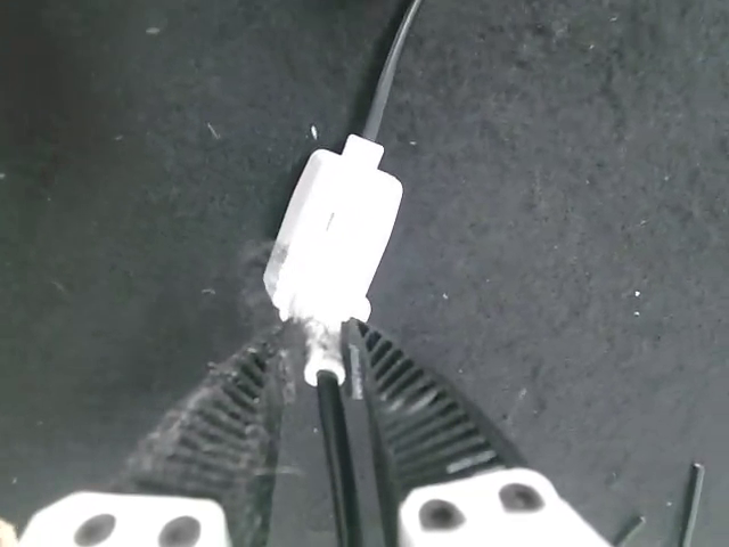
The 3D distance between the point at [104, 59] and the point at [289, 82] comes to 5 centimetres.
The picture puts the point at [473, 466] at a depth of 8 centimetres.
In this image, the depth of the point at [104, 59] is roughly 14 centimetres.
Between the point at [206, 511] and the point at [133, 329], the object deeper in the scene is the point at [133, 329].
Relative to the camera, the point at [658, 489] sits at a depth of 24 centimetres.
